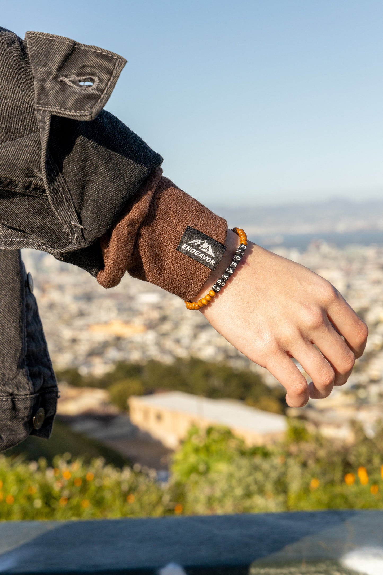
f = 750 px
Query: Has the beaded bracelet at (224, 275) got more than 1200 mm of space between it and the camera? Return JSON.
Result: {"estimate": false}
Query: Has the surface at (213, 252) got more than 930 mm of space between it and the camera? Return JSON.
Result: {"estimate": false}
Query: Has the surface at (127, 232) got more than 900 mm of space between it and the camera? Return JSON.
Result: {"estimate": false}
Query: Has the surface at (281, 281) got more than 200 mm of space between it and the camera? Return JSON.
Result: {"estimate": true}
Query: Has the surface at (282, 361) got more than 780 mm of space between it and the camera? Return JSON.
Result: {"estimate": false}
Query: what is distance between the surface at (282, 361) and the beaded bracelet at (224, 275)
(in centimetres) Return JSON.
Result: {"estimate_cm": 8}
